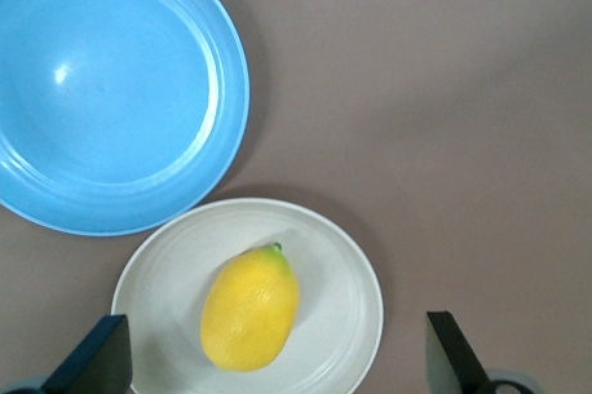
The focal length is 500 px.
**When packing a bag, which of the lemon or the blue plate near [89, 71] is the less bulky item to fit in?**
The lemon

**If you could just squeeze the blue plate near [89, 71] through an opening, would the lemon make it through that same opening?**
Yes

